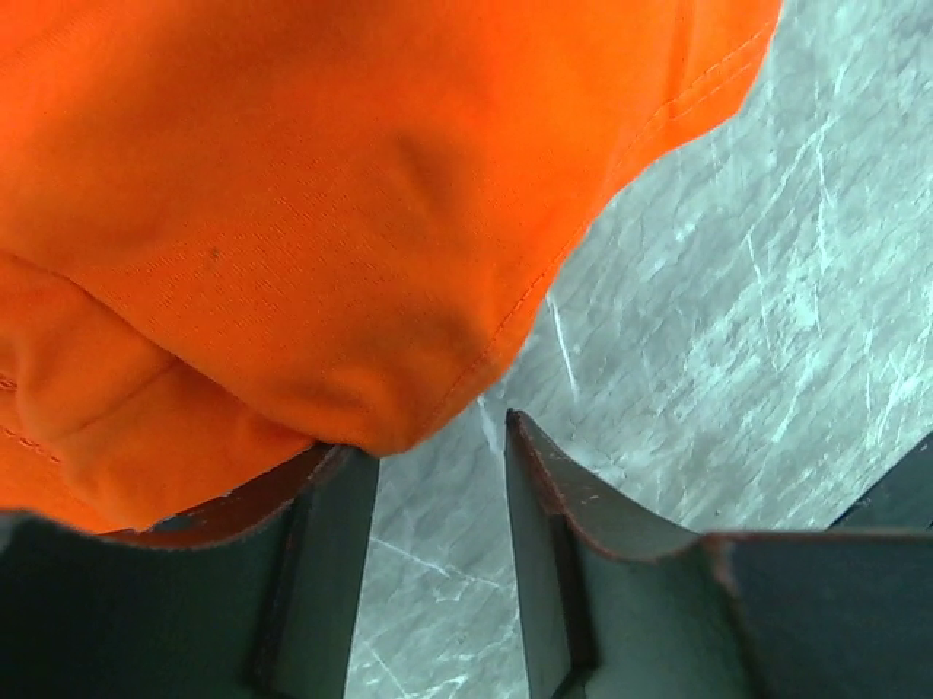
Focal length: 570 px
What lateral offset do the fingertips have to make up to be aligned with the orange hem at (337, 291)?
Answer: left: 2.0 centimeters
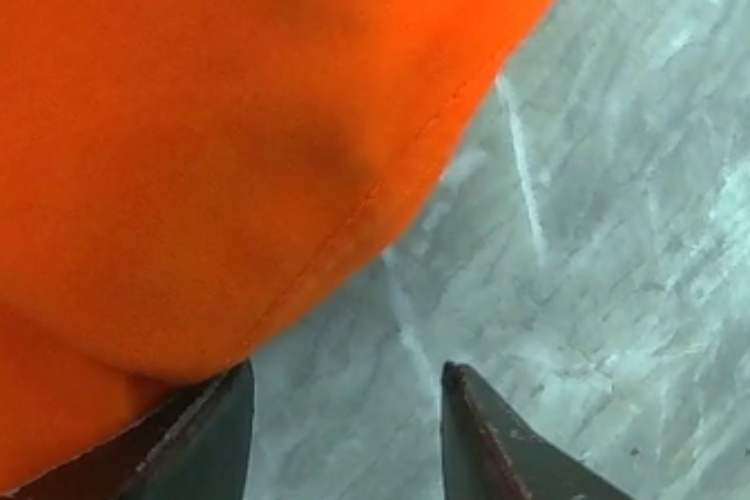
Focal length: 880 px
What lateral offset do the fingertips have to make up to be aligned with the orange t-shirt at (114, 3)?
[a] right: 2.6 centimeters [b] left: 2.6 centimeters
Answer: b
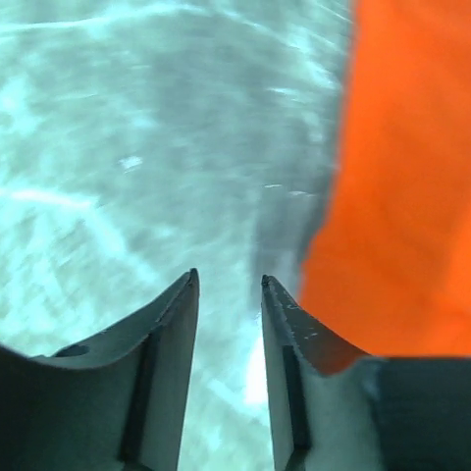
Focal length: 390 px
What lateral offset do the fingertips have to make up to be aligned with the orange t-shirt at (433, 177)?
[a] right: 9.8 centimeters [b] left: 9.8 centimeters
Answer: a
